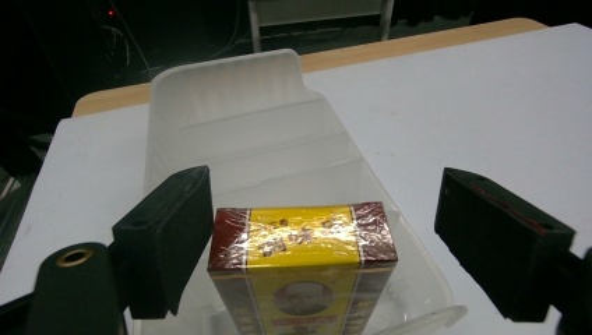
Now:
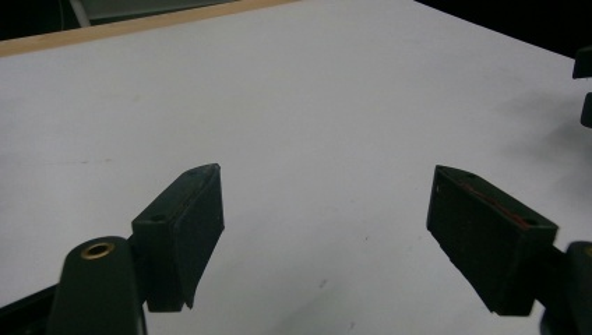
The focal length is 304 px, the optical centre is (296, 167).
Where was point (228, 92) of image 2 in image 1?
[457, 117]
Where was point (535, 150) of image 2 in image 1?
out of view
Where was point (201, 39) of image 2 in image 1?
[422, 70]
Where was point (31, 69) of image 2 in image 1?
[317, 84]
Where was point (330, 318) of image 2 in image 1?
hidden
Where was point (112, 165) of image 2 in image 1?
[396, 157]
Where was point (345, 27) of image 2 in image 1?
[545, 66]
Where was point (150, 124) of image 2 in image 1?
[409, 133]
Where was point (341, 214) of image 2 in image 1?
[569, 219]
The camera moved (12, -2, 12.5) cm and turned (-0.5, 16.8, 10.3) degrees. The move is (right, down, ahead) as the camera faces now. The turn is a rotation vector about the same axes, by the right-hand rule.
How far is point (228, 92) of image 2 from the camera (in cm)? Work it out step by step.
Match in image 1: (457, 117)
Lens distortion: small
Corrected for the turn = (457, 117) rotated by (0.5, -16.8, -10.3) degrees = (346, 101)
Parallax in x = 346 - 228 = 118 px
Pixels from centre = 346 - 296 = 50 px
Depth = (focal length · move right - pixels from centre · move ahead) / parallax = (304 · 12 - 50 · 12.5) / 118 = (3648 - 625) / 118 = 3023 / 118 = 25.6 cm
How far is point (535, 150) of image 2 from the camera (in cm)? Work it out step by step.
Match in image 1: out of view, so can't triangulate
Depth ≈ 22.7 cm
